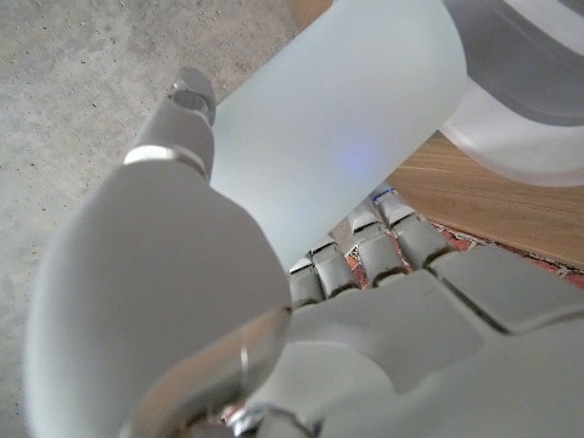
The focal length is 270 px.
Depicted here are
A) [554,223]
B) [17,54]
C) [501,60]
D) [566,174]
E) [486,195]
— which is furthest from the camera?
[17,54]

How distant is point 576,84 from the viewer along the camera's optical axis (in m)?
0.180

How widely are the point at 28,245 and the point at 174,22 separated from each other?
0.604m

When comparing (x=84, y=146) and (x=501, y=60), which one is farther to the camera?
(x=84, y=146)

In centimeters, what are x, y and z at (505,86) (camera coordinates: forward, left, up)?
(20.3, -16.7, 9.4)

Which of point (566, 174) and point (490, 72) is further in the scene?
point (490, 72)

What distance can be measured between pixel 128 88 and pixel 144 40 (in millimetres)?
108

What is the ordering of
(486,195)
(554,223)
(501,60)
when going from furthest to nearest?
(486,195), (554,223), (501,60)

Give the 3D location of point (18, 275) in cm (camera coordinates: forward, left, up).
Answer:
(69.7, 66.0, -12.7)

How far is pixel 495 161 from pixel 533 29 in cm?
10.3

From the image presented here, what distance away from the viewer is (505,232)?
0.518m

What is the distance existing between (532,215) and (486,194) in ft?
0.271

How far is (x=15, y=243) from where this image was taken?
68.3 centimetres

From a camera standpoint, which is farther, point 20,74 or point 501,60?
point 20,74

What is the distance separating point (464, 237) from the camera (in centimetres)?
63.2

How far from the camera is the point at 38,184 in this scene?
2.207ft

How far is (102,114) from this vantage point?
679 millimetres

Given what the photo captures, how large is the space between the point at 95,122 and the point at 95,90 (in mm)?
65

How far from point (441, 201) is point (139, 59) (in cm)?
79.0

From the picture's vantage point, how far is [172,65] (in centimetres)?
69.4

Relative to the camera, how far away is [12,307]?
2.313ft

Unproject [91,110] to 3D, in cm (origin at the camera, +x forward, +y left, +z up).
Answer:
(67.2, 46.7, 23.4)

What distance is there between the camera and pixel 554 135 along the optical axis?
0.174 m
